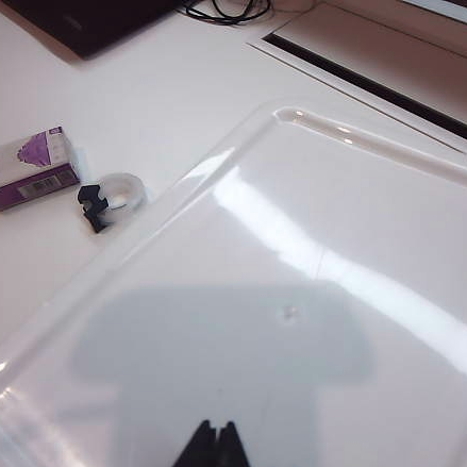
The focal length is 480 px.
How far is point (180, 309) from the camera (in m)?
0.163
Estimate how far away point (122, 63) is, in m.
0.526
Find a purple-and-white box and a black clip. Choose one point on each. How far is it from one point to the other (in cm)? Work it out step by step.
Purple-and-white box: pixel (20, 170), depth ≈ 39.7 cm
Black clip: pixel (94, 204), depth ≈ 37.8 cm
Offset across the image ≈ 7.2 cm
Depth offset = 39.7 − 37.8 = 1.9 cm
Distance = √(offset across the image² + depth offset²) = √(7.2² + 1.9²) = 7.4 cm
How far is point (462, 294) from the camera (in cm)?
15.4
